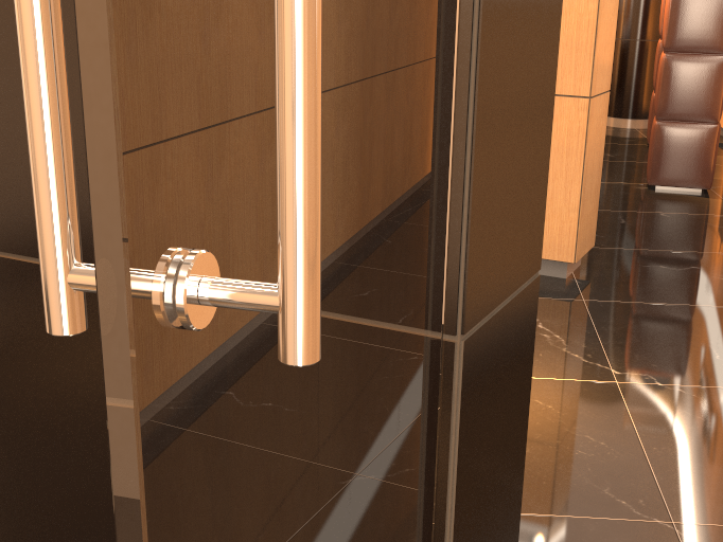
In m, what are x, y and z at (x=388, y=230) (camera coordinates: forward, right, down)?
(0.99, 0.03, -0.04)

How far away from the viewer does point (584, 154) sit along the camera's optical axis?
15.1 ft

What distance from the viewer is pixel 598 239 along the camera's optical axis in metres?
5.63

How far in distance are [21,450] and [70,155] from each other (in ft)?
4.85

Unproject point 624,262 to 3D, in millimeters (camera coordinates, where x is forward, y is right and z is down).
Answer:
(5173, 1460, -50)

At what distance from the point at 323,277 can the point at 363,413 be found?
0.22m

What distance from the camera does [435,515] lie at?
1463mm

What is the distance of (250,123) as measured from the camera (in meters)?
0.61

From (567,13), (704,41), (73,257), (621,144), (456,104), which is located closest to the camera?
(73,257)

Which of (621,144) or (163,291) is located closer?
(163,291)

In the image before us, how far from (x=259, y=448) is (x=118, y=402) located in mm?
196

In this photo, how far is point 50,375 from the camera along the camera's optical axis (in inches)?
70.0

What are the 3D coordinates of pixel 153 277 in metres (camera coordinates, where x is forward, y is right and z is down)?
(0.50, -0.11, 0.00)

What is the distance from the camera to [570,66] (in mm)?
4517

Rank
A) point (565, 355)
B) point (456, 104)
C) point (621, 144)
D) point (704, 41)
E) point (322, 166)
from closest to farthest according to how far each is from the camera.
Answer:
point (322, 166)
point (456, 104)
point (565, 355)
point (704, 41)
point (621, 144)

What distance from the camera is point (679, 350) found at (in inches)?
153

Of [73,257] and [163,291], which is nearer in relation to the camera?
[163,291]

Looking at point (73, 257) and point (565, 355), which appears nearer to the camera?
point (73, 257)

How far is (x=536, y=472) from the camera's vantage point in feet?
9.45

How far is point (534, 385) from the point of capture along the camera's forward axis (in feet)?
11.5

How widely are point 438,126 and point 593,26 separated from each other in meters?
3.52

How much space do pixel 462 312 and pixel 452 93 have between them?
32 cm

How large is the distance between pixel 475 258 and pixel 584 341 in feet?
9.02
